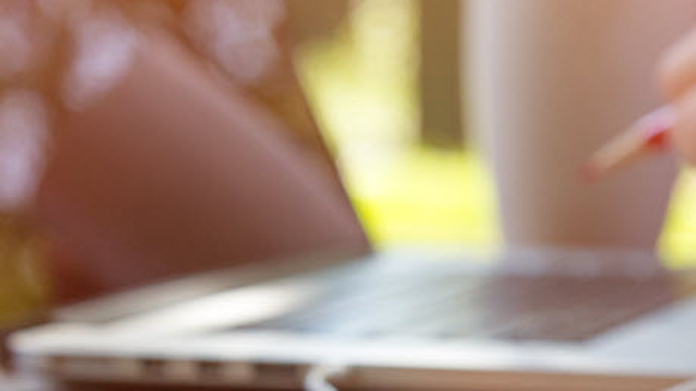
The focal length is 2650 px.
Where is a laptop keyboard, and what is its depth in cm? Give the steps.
Position in the image: (472, 305)
Edges: (243, 326), (677, 293)
Span in pixels = √((677 - 243)² + (326 - 293)²) = 435 px
Physical span ≈ 11.7 cm
Depth = focal length × physical span / span in pixels = 2650 × 11.7 / 435 = 71.3 cm
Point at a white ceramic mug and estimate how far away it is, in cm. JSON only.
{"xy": [575, 49], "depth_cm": 86.5}
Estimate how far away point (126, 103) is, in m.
0.80
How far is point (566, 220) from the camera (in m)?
0.89
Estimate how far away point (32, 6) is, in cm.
78.6
